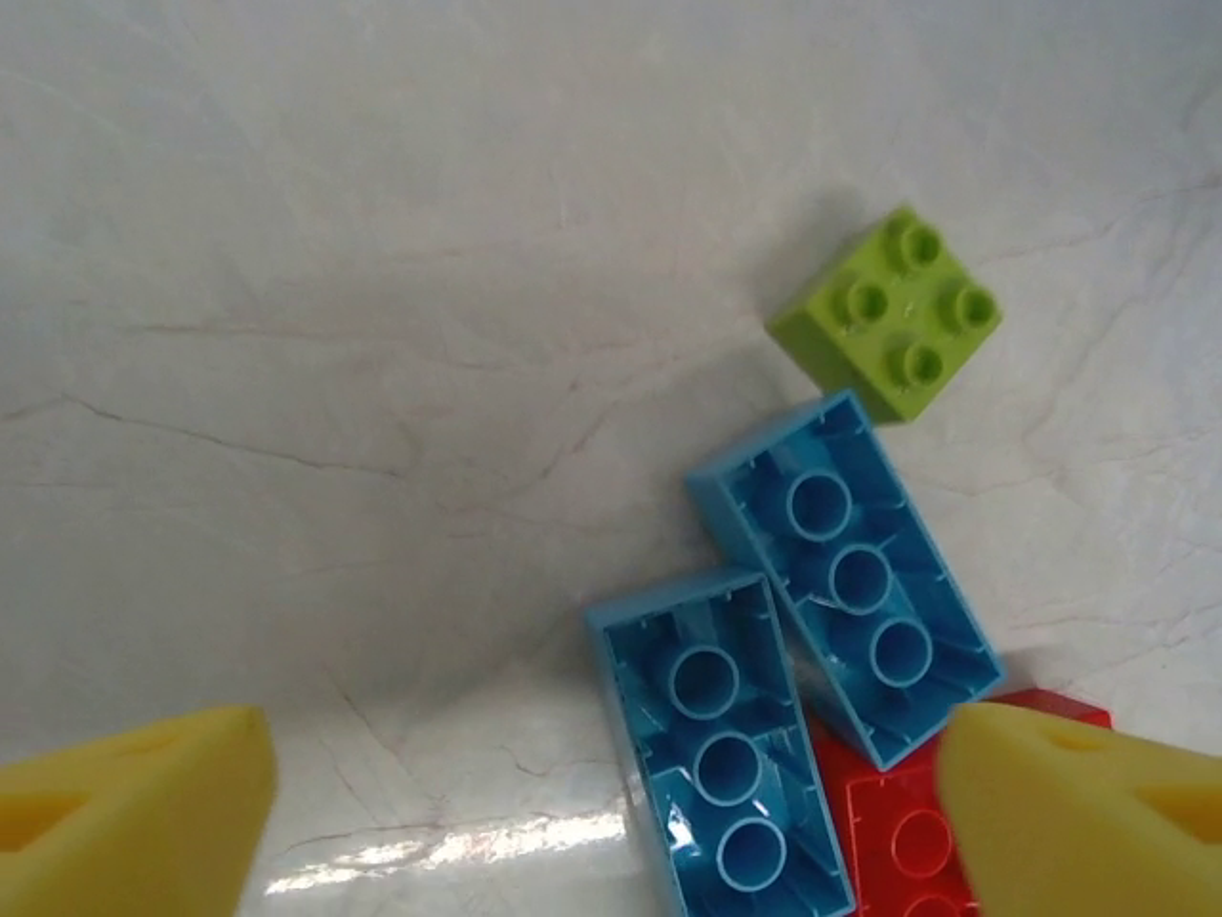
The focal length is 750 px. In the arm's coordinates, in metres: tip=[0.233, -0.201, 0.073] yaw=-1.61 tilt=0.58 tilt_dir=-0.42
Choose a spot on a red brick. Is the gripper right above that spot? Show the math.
Red brick: pixel (884, 841)
Going straight down, the gripper lands at: (537, 664)
Offset right in the image ~ 0.060 m
Offset up in the image ~ -0.032 m
Image right, in the arm's axes = (cos(yaw), sin(yaw)) = (cos(-1.61), sin(-1.61)) = (-0.039, -0.999)
Image up, in the arm's axes = (-sin(yaw), cos(yaw)) = (0.999, -0.039)
Move = offset right * image right + offset up * image up = 0.060 * (-0.039, -0.999) + (-0.032) * (0.999, -0.039) = (-0.034, -0.059) m
Goal = tip + move = (0.233, -0.201) + (-0.034, -0.059) = (0.199, -0.260) m
Length of the move = sqrt((-0.034)**2 + (-0.059)**2) = 0.068 m
Lined up (within 0.02 m)? 0.068 >= 0.02, so no
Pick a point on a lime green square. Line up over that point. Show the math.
Lime green square: pixel (892, 337)
Going straight down, the gripper lands at: (537, 664)
Offset right in the image ~ 0.066 m
Offset up in the image ~ 0.063 m
Image right, in the arm's axes = (cos(yaw), sin(yaw)) = (cos(-1.61), sin(-1.61)) = (-0.039, -0.999)
Image up, in the arm's axes = (-sin(yaw), cos(yaw)) = (0.999, -0.039)
Move = offset right * image right + offset up * image up = 0.066 * (-0.039, -0.999) + 0.063 * (0.999, -0.039) = (0.060, -0.068) m
Goal = tip + move = (0.233, -0.201) + (0.060, -0.068) = (0.293, -0.269) m
Length of the move = sqrt(0.060**2 + (-0.068)**2) = 0.091 m
Already lined up (within 0.02 m)? 0.091 >= 0.02, so no
